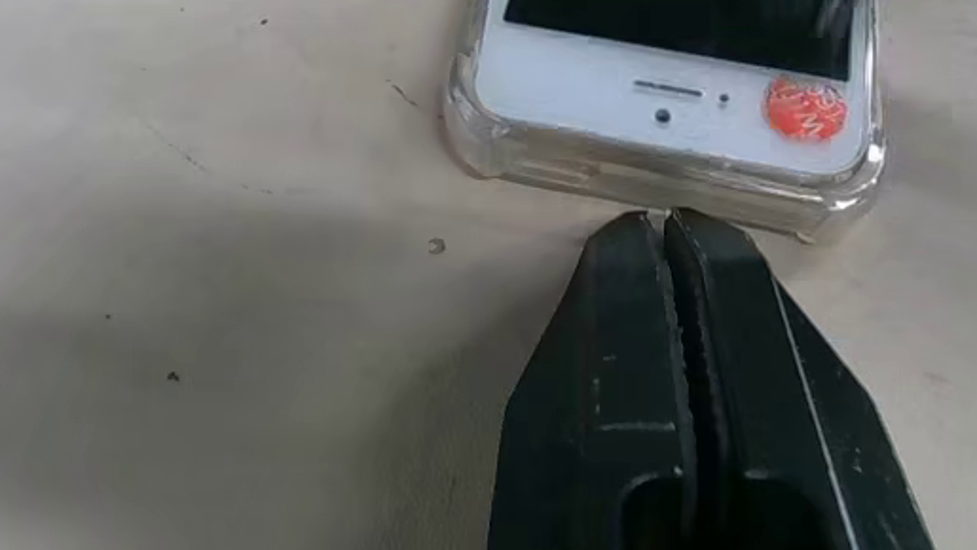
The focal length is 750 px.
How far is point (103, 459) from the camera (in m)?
0.085
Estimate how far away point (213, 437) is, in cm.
8.7
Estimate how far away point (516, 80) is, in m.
0.102
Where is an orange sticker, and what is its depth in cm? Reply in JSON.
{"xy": [805, 112], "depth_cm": 10.3}
